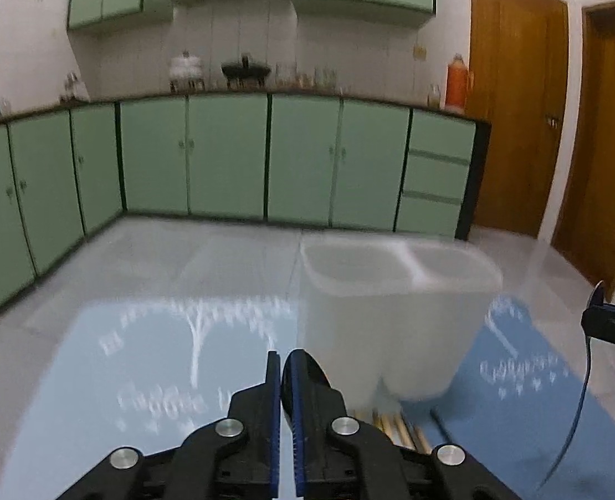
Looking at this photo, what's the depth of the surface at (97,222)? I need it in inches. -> 66 in.
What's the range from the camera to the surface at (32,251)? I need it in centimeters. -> 113 cm.
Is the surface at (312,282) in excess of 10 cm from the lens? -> Yes.
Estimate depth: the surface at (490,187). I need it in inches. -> 90 in.
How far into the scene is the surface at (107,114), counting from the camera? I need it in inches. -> 64 in.
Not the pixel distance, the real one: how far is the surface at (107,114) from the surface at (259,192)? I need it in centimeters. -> 103 cm.
